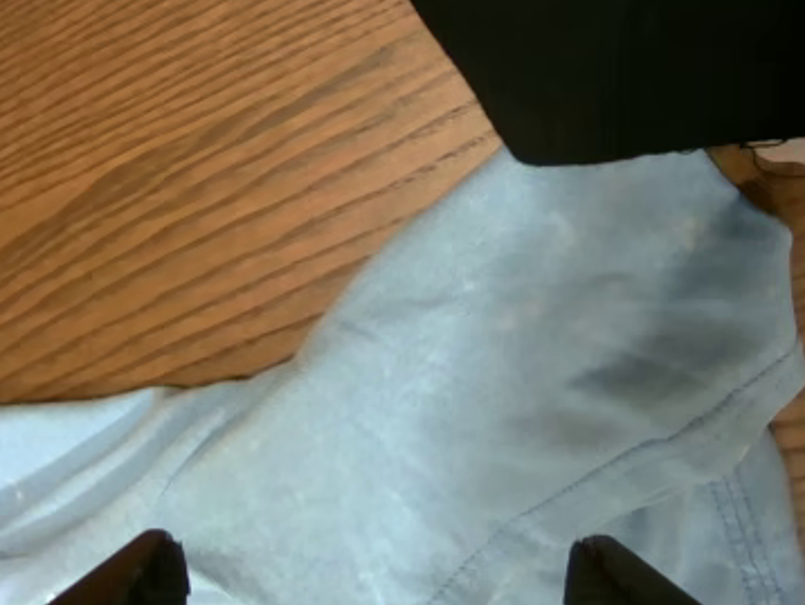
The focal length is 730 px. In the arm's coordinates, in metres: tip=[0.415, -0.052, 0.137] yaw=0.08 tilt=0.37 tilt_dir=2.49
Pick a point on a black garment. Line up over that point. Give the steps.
Black garment: pixel (657, 28)
Spot straight below the gripper: (501, 338)
Error right in the image ≈ 0.033 m
Error up in the image ≈ 0.072 m
Image right, in the arm's axes = (cos(yaw), sin(yaw)) = (cos(0.08), sin(0.08)) = (0.997, 0.080)
Image up, in the arm's axes = (-sin(yaw), cos(yaw)) = (-0.080, 0.997)
Move = error right · image right + error up · image up = 0.033 · (0.997, 0.080) + 0.072 · (-0.080, 0.997) = (0.027, 0.074) m
Goal = tip + move = (0.415, -0.052) + (0.027, 0.074) = (0.442, 0.022) m
Distance to move = √(0.027² + 0.074²) = 0.079 m
Lined up to begin with (within 0.02 m)? 0.079 ≥ 0.02, so no
